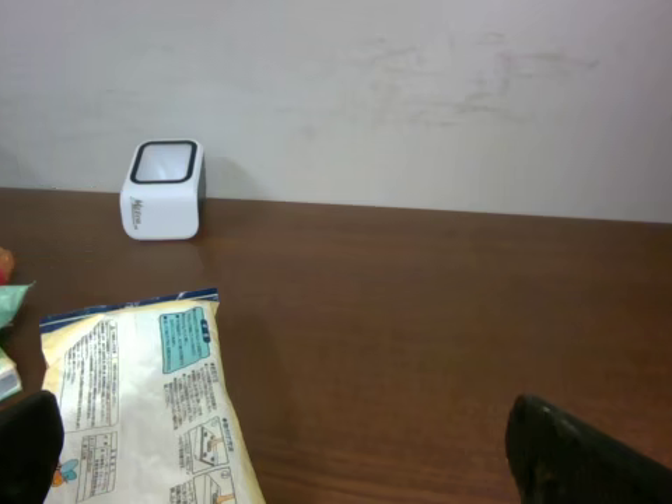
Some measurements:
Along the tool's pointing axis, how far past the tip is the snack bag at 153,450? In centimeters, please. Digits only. 11.2
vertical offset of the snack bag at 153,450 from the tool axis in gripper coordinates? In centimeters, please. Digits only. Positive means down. 13.6
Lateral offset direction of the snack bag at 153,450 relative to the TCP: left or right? left
